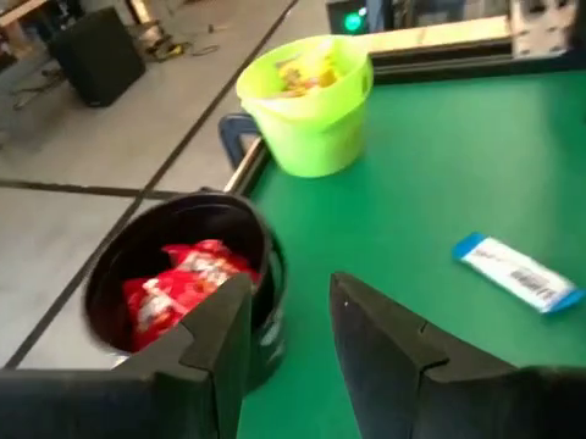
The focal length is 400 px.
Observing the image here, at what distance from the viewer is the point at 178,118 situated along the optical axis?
2.696m

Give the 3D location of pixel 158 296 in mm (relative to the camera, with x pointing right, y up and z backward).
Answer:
(-102, -58, -288)

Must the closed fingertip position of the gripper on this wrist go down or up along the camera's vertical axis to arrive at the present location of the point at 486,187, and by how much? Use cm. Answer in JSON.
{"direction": "up", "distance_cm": 5.2}

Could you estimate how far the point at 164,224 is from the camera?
328 mm

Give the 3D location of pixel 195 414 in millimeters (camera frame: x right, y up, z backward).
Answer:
(-12, -24, -47)

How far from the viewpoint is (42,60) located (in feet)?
9.705

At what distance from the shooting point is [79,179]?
8.012 feet

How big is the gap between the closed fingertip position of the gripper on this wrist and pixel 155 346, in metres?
0.052

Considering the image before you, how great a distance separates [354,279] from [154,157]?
248.5 centimetres

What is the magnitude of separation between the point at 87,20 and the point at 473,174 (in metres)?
3.471

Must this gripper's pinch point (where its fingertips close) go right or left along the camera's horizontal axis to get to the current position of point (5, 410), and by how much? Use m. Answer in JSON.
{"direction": "left", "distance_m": 0.026}

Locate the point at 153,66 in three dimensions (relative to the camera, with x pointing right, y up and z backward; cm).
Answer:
(-130.1, 142.1, -356.6)

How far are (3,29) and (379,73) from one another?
3267mm

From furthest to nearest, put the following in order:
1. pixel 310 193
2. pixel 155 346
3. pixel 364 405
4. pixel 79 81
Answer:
pixel 79 81 → pixel 310 193 → pixel 364 405 → pixel 155 346

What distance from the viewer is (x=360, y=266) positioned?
0.377 m

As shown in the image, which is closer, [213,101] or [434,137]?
[434,137]

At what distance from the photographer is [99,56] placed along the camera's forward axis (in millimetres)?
3030

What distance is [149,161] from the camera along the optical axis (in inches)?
93.89

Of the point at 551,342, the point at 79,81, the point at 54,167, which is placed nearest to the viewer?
the point at 551,342

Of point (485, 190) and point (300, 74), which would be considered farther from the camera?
point (300, 74)

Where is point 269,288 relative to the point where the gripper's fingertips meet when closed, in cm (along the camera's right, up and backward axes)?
(-1.7, -2.6, -15.5)

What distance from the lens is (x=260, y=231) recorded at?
0.934 ft

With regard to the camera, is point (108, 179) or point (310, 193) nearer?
point (310, 193)

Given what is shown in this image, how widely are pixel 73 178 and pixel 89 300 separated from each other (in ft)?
8.464

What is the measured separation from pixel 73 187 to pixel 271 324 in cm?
255.0

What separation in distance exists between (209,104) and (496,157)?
2550 mm

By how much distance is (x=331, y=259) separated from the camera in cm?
39.1
